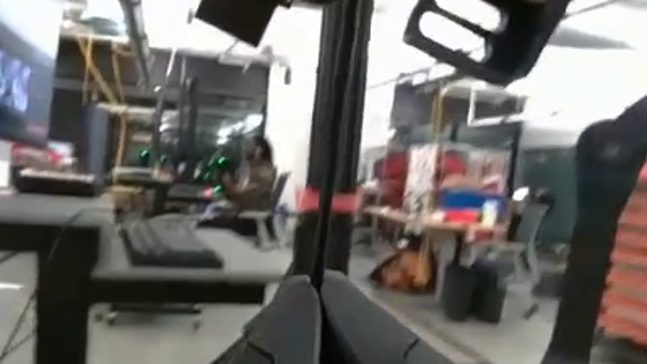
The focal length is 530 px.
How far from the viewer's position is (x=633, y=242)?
3600 mm

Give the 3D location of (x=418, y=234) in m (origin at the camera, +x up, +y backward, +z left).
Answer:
(-0.482, -4.857, -0.845)

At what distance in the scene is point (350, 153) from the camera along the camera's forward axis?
1.488ft

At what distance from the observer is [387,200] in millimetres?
5073

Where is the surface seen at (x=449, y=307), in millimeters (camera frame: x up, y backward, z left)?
(-1008, -4269, -992)

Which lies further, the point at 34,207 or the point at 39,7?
the point at 39,7

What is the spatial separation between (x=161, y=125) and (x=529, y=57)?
14.817ft

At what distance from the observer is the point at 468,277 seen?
167.29 inches

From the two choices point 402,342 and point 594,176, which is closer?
point 402,342

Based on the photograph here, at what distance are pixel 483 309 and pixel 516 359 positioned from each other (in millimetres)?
863

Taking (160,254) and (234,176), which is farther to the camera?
(234,176)

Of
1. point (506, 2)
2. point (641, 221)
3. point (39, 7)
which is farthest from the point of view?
point (641, 221)

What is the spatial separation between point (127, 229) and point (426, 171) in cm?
414.0

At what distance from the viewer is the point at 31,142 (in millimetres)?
1159

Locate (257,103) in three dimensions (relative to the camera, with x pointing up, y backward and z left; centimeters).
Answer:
(68.8, -462.9, 58.8)

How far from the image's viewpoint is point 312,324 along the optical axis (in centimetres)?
7.9

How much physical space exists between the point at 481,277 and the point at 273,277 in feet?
12.044

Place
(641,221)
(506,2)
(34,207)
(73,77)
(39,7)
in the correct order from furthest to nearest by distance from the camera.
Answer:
1. (73,77)
2. (641,221)
3. (39,7)
4. (34,207)
5. (506,2)

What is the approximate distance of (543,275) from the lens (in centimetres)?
474.0

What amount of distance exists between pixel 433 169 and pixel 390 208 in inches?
20.52

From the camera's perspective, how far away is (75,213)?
80.9 centimetres

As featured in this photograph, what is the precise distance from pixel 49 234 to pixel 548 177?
464.1 centimetres

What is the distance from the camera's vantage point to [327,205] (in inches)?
17.42
